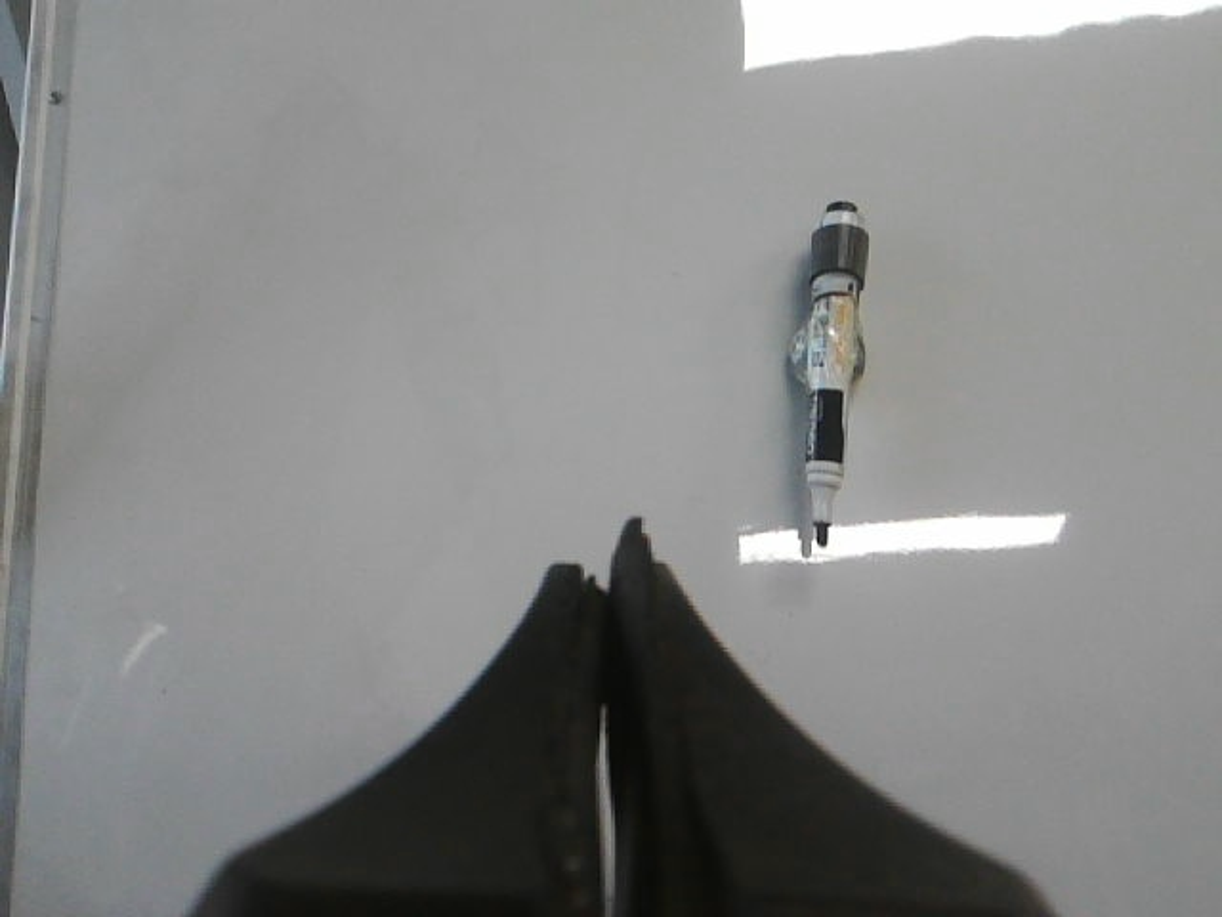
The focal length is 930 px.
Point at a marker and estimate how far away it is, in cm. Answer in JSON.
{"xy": [829, 352], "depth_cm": 36.2}
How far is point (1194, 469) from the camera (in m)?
0.362
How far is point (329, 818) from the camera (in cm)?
6.3
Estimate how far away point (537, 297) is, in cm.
40.2
